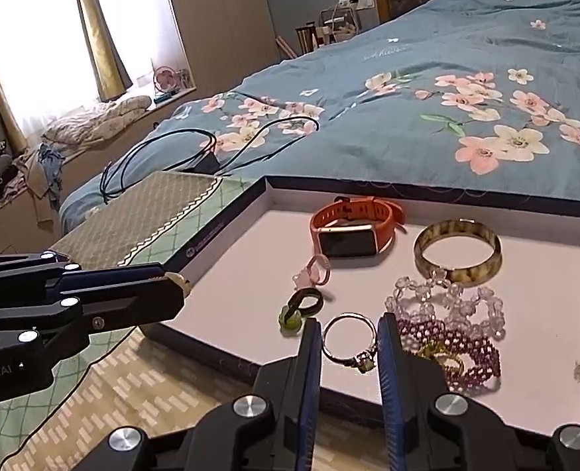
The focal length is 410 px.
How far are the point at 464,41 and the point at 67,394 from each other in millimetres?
1193

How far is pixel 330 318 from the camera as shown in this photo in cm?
25.7

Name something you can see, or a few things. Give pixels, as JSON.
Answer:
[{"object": "thin silver ring", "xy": [347, 342]}]

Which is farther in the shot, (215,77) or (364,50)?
(215,77)

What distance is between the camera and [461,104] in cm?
60.5

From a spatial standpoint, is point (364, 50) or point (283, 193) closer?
point (283, 193)

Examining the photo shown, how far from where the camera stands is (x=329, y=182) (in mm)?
353

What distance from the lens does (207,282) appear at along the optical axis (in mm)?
326

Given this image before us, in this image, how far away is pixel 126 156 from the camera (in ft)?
3.455

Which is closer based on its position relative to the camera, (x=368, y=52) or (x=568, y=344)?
(x=568, y=344)

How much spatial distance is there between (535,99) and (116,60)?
2430 mm

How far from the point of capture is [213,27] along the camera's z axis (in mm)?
2425

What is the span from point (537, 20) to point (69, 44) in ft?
8.430

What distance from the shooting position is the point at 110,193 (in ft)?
3.085

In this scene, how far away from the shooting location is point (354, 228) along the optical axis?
28.7 centimetres

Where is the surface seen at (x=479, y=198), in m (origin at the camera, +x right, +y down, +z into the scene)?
(0.140, -0.028, 0.279)

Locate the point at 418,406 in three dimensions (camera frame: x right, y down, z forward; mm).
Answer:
(27, 37, 80)

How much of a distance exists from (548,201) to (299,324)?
0.644 ft
